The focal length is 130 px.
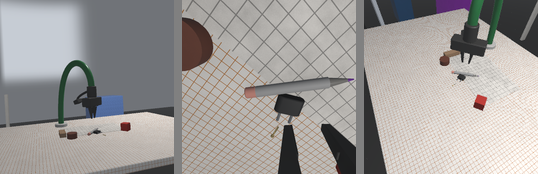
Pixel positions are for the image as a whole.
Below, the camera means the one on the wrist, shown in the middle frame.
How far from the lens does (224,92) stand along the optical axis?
0.661ft

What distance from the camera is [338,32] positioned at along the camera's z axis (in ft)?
0.521

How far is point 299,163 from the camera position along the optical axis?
25.8cm

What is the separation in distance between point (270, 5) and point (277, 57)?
0.060 meters

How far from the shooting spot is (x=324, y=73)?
18.1 centimetres

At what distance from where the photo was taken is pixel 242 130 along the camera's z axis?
9.05 inches

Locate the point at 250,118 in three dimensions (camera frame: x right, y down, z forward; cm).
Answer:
(-3.0, 5.1, 21.9)

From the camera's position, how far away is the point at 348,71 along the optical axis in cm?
17.8

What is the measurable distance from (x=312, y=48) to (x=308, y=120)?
0.115 metres

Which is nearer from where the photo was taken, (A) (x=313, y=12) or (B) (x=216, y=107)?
(A) (x=313, y=12)

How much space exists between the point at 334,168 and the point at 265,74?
0.792ft

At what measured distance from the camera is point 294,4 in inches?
5.92

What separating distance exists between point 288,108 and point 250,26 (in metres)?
0.118

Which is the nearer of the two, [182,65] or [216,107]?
[182,65]

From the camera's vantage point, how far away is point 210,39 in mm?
169

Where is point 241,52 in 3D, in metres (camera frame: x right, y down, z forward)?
(-0.036, -0.044, 0.175)
